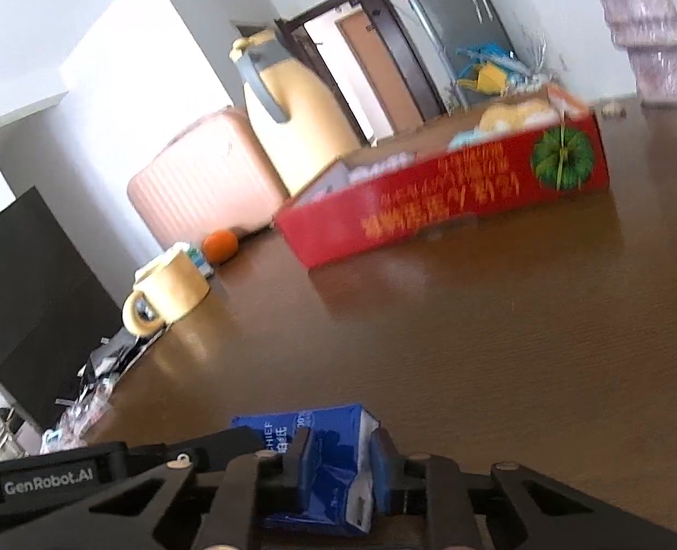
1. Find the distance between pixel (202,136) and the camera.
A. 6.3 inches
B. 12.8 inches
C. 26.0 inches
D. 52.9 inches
C
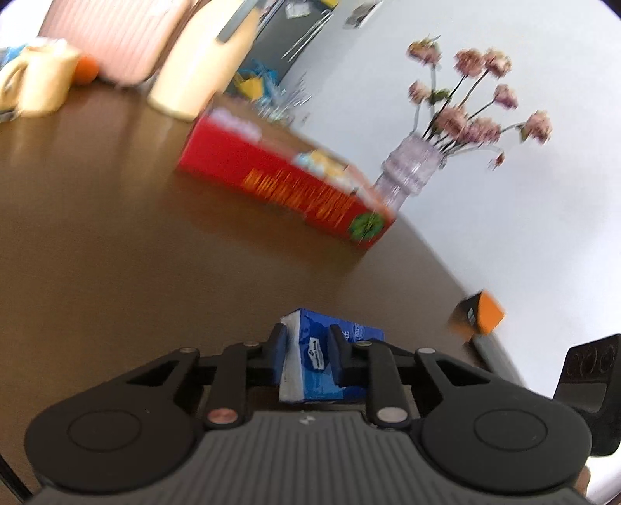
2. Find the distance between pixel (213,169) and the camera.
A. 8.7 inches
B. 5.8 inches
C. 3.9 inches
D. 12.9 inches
D
